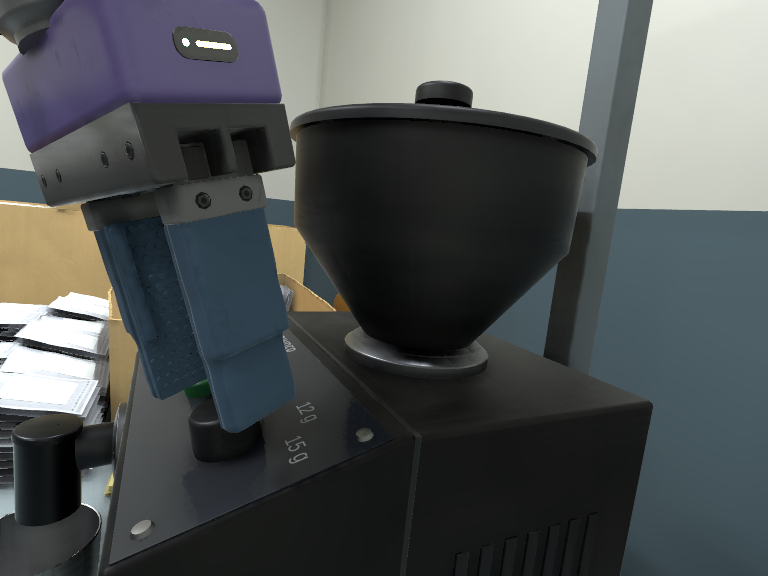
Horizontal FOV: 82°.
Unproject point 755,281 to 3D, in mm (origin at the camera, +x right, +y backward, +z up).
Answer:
(466, -557, 8)

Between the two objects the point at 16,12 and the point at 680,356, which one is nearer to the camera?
the point at 16,12

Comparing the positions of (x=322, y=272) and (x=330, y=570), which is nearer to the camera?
(x=330, y=570)

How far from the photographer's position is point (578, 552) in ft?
0.768

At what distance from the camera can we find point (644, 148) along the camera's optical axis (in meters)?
0.690

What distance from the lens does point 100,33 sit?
10.6 centimetres

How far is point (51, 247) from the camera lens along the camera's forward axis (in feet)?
3.075

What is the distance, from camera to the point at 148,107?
111 mm

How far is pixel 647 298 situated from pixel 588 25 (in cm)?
49.5

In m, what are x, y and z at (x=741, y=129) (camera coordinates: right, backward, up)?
(0.462, -0.574, 0.205)

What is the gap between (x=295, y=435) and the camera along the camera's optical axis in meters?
0.184

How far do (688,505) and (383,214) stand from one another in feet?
2.256

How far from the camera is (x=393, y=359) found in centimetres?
24.5

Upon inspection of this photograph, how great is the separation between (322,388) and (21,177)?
2.073 meters

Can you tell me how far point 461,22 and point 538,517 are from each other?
1.210m

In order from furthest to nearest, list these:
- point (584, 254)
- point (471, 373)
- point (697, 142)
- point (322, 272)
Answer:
point (322, 272)
point (697, 142)
point (584, 254)
point (471, 373)

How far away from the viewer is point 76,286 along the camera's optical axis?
95.6cm

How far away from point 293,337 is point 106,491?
218mm

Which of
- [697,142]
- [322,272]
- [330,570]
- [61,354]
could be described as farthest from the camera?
[322,272]

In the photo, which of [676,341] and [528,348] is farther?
[528,348]

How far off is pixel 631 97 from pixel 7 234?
112.2 centimetres

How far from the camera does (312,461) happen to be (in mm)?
165

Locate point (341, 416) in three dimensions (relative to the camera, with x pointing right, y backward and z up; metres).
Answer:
(-0.018, -0.192, -0.056)
